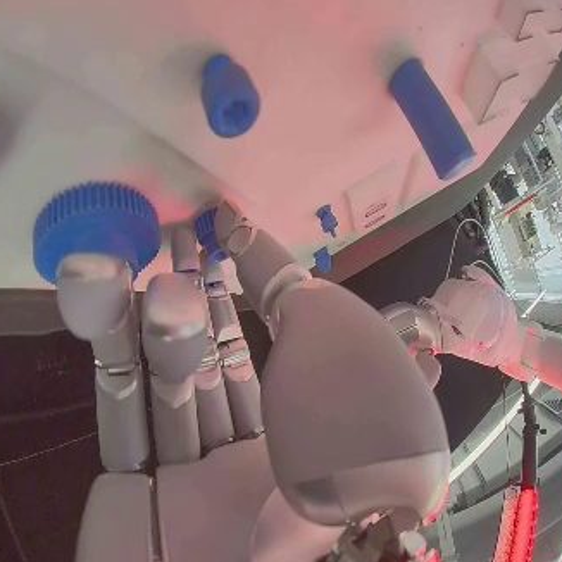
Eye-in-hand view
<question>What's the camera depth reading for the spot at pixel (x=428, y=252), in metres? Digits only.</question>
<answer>0.706</answer>
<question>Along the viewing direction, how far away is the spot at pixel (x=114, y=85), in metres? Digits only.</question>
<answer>0.043</answer>
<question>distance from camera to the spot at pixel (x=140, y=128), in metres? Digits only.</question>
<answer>0.066</answer>
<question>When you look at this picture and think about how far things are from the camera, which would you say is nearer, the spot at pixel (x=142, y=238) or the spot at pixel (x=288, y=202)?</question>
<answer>spot at pixel (x=142, y=238)</answer>
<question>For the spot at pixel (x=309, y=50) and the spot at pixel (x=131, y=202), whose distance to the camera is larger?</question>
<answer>spot at pixel (x=131, y=202)</answer>
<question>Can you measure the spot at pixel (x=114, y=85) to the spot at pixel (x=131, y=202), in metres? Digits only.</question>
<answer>0.048</answer>
